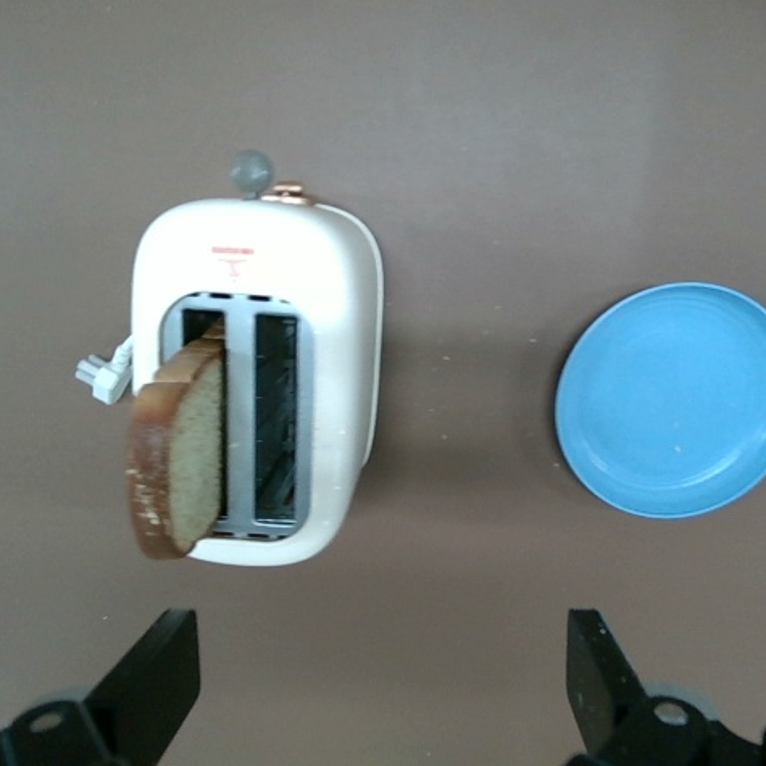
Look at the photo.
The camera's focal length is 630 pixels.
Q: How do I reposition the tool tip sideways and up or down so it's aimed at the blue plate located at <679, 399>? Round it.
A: 22 cm to the right and 2 cm up in the gripper's own frame.
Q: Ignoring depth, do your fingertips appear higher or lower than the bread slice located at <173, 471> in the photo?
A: In the photo, the fingertips appear lower than the bread slice located at <173, 471>.
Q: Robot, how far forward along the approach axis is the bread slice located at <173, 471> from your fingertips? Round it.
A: 14 cm in the pointing direction.
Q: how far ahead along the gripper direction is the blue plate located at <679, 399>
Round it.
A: 36 cm ahead.
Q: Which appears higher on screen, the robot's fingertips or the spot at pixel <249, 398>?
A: In the photo, the spot at pixel <249, 398> appears higher than the robot's fingertips.
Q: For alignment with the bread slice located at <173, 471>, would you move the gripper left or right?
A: Left!
